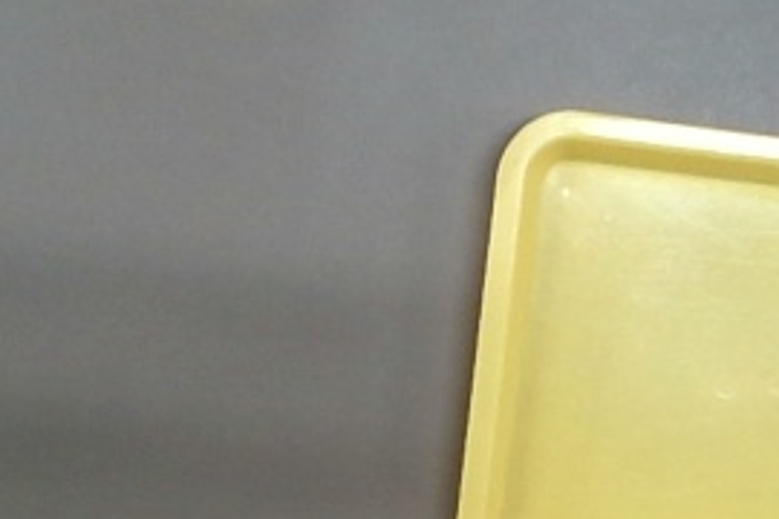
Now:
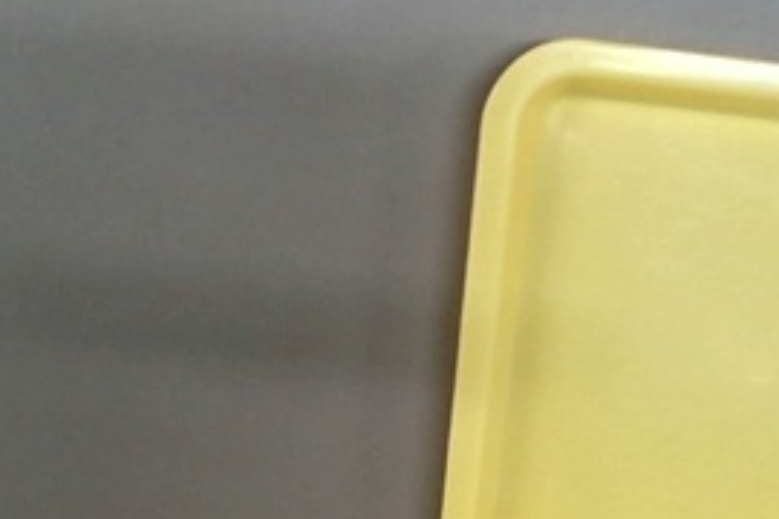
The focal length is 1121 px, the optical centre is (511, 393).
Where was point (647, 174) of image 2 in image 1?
[629, 223]
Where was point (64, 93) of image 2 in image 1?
[161, 154]
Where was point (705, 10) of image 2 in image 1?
[673, 94]
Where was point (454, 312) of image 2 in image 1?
[471, 337]
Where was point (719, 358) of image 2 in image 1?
[690, 377]
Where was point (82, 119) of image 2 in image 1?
[173, 175]
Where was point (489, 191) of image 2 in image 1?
[502, 232]
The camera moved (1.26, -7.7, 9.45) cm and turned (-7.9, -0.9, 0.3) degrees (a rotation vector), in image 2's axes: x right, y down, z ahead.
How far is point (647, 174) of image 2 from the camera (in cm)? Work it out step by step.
Match in image 1: (629, 223)
Lens distortion: small
Corrected for the turn = (629, 223) rotated by (7.9, 0.9, -0.3) degrees = (650, 59)
Disparity in y = 59 - 174 = -115 px
Pixels from centre = 59 - 393 = -334 px
Depth = (focal length · move down - pixels from centre · move ahead) / disparity = (1121 · (-7.7) - (-334) · 9.45) / (-115) = (-8631.7 - (-3156.3)) / (-115) = -5475.4 / (-115) = 47.6 cm
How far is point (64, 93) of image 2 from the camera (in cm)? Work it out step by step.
Match in image 1: (161, 154)
Lens distortion: small
Corrected for the turn = (161, 154) rotated by (7.9, 0.9, -0.3) degrees = (165, -10)
Disparity in y = -10 - 93 = -103 px
Pixels from centre = -10 - 393 = -403 px
Depth = (focal length · move down - pixels from centre · move ahead) / disparity = (1121 · (-7.7) - (-403) · 9.45) / (-103) = (-8631.7 - (-3808.35)) / (-103) = -4823.35 / (-103) = 46.8 cm
